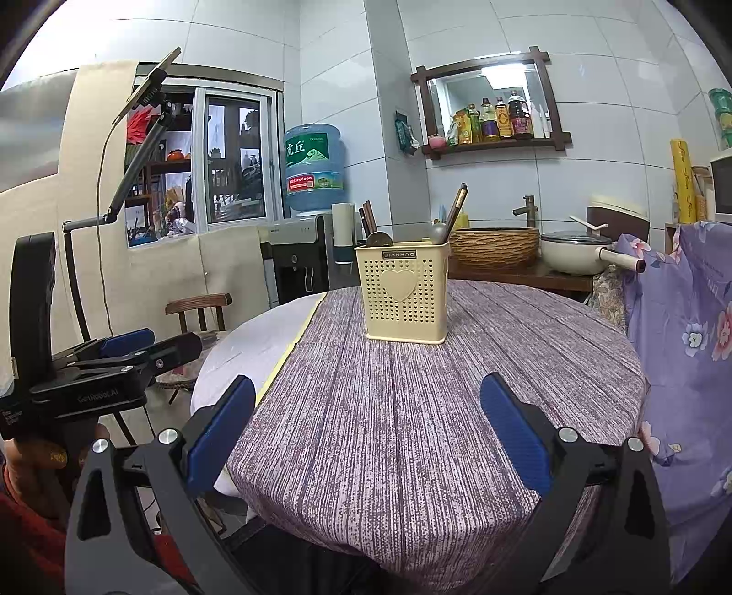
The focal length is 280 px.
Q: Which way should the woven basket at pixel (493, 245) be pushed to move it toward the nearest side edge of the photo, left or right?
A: right
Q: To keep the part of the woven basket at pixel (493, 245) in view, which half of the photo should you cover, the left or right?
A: left
